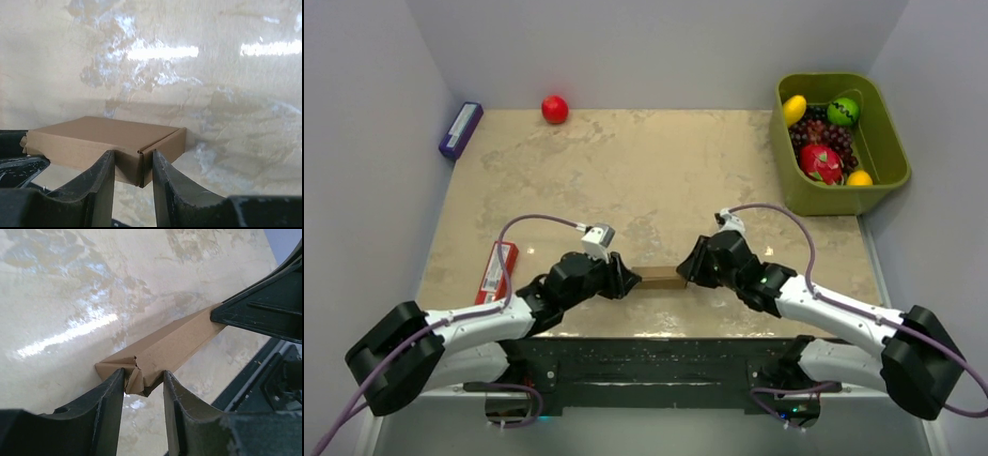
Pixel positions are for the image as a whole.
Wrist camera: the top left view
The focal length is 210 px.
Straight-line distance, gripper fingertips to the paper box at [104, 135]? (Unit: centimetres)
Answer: 3.9 cm
